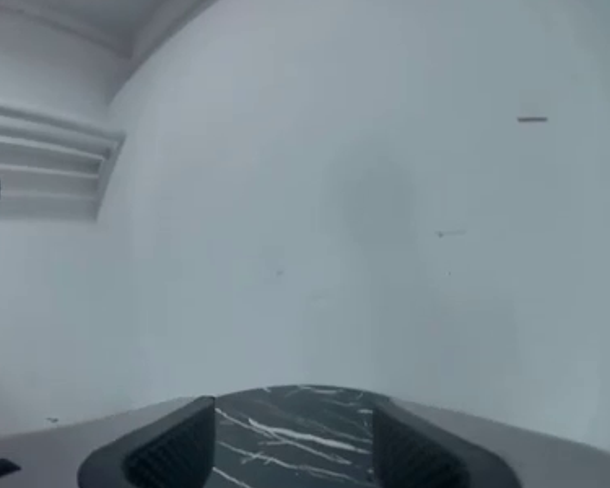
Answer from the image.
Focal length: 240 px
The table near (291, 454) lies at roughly 378 mm from the camera.
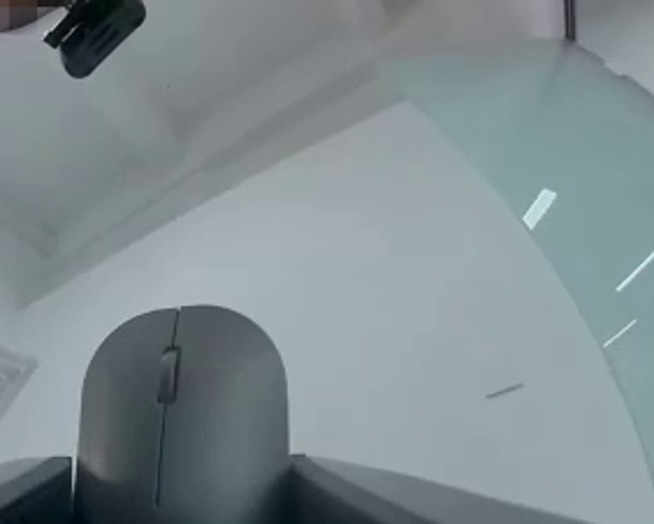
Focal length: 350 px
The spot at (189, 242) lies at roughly 1337 mm from the camera.
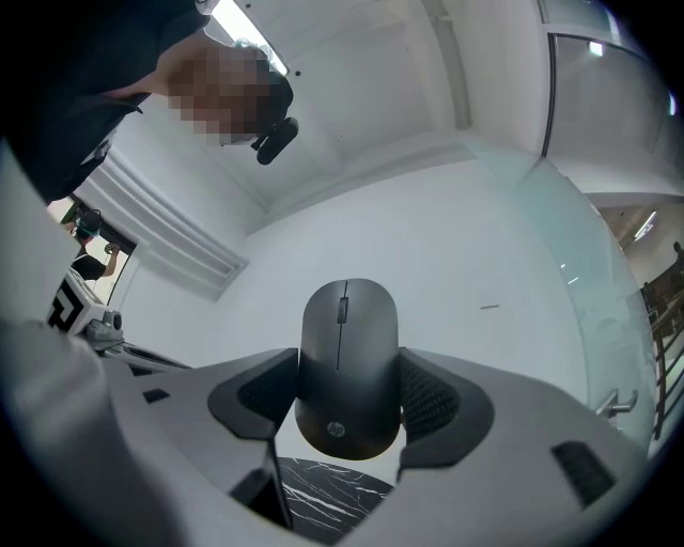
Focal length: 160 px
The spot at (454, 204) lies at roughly 781 mm from the camera.
